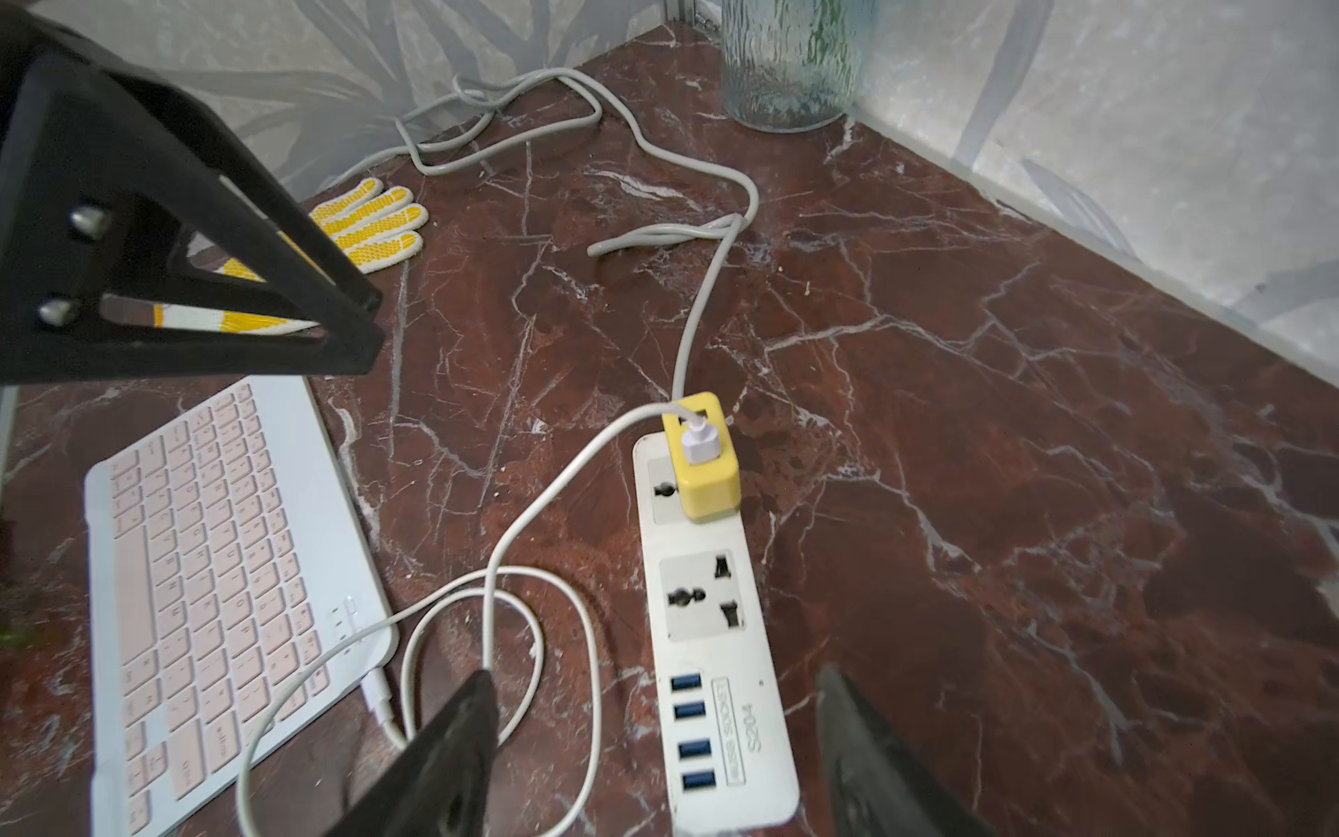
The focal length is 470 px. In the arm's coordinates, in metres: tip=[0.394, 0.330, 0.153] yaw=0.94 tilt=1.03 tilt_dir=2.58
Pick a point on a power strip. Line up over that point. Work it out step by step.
Power strip: at (732, 780)
Where the gripper would land: (690, 716)
Error right in the image ≈ 0.015 m
Error up in the image ≈ -0.019 m
Image right, in the arm's axes = (cos(yaw), sin(yaw)) = (cos(0.94), sin(0.94)) = (0.590, 0.808)
Image up, in the arm's axes = (-sin(yaw), cos(yaw)) = (-0.808, 0.590)
Move = error right * image right + error up * image up = 0.015 * (0.590, 0.808) + (-0.019) * (-0.808, 0.590) = (0.024, 0.001) m
Target = tip + move = (0.394, 0.330) + (0.024, 0.001) = (0.418, 0.331) m
Distance to move = sqrt(0.024^2 + 0.001^2) = 0.024 m
Already lined up (within 0.02 m)? 0.024 >= 0.02, so no
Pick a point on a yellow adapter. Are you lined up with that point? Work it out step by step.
Yellow adapter: at (708, 483)
Where the gripper would land: (690, 716)
Error right in the image ≈ 0.012 m
Error up in the image ≈ 0.074 m
Image right, in the arm's axes = (cos(yaw), sin(yaw)) = (cos(0.94), sin(0.94)) = (0.590, 0.808)
Image up, in the arm's axes = (-sin(yaw), cos(yaw)) = (-0.808, 0.590)
Move = error right * image right + error up * image up = 0.012 * (0.590, 0.808) + 0.074 * (-0.808, 0.590) = (-0.053, 0.053) m
Target = tip + move = (0.394, 0.330) + (-0.053, 0.053) = (0.341, 0.383) m
Distance to move = sqrt((-0.053)^2 + 0.053^2) = 0.075 m
Lined up (within 0.02 m)? 0.075 >= 0.02, so no
